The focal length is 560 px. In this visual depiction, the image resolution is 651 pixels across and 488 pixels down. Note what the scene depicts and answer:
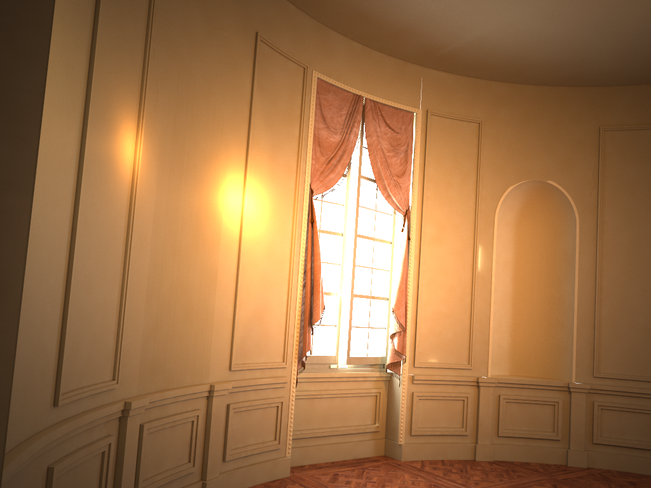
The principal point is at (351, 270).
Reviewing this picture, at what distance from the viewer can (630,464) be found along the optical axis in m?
5.98

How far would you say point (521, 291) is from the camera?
267 inches

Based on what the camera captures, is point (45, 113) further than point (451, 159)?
No

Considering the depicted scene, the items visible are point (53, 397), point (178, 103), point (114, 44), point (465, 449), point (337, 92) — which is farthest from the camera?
point (465, 449)

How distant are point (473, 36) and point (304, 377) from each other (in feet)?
12.2

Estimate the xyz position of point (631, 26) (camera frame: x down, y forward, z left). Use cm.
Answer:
(-223, 516, -257)

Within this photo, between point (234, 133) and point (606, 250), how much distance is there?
4.26 m

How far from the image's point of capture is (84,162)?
2.62 meters

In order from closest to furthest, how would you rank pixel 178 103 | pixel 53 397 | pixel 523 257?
pixel 53 397
pixel 178 103
pixel 523 257

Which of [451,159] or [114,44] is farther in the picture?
[451,159]

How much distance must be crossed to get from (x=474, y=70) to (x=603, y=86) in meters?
1.54

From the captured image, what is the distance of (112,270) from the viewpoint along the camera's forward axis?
3105 millimetres

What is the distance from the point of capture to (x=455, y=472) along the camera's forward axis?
18.2 feet

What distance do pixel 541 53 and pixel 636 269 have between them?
254cm

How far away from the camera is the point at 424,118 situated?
6.21 metres

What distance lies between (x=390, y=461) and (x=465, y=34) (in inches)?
171

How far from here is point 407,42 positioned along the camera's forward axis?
573cm

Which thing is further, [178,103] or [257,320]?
[257,320]

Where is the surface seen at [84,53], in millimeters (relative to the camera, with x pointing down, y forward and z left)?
(-998, 2593, 1226)

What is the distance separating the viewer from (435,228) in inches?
243

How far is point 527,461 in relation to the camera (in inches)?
242

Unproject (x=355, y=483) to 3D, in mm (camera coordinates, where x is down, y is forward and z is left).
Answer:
(1880, 4968, -37)

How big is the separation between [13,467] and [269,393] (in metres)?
3.00
